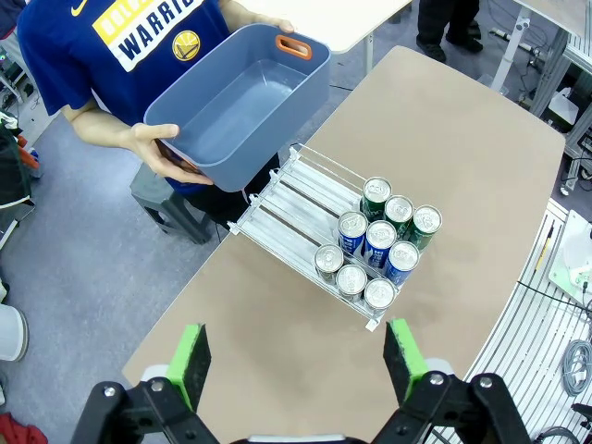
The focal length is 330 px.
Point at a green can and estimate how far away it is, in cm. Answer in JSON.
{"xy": [426, 222], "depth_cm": 54.6}
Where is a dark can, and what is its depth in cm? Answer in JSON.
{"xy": [403, 256], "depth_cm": 53.1}
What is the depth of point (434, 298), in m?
0.633
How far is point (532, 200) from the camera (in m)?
0.670
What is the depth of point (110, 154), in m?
2.084
